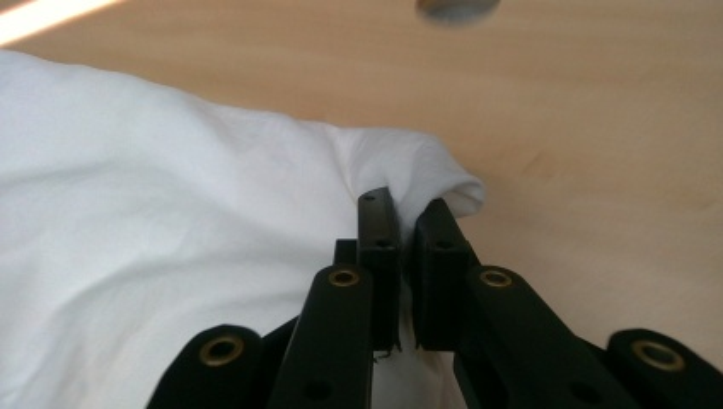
Where in the image can you see a white garment? column 152, row 205
Calculate the distance from the point at column 425, row 161 to the point at column 551, row 132. ~9.0 centimeters
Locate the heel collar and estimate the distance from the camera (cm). This photo doesn't show any heel collar.
